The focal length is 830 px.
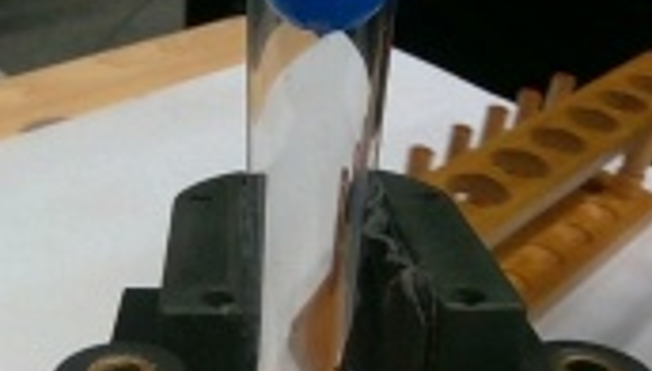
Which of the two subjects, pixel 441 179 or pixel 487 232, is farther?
pixel 441 179

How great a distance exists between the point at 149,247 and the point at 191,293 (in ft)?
1.00

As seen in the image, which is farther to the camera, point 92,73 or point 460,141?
point 92,73

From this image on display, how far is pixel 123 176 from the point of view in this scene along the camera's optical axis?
1.381ft

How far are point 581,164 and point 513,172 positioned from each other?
0.03 metres

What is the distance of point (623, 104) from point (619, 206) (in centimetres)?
7.8

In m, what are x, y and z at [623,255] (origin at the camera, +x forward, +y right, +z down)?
(0.431, 0.147, 0.036)

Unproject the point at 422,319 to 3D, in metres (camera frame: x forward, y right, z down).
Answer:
(0.077, 0.009, 0.012)

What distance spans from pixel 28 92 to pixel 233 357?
490mm

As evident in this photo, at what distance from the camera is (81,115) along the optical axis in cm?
46.7

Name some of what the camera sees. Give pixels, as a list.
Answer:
- clear glass tube (316,232)

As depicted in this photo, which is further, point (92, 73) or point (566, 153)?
point (92, 73)

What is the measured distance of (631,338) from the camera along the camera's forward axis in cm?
37.6

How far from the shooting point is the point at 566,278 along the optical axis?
0.39 m

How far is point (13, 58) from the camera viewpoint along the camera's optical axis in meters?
1.88

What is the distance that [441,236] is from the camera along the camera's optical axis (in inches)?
3.46

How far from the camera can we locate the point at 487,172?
0.30 m

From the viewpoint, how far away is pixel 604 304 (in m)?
0.39
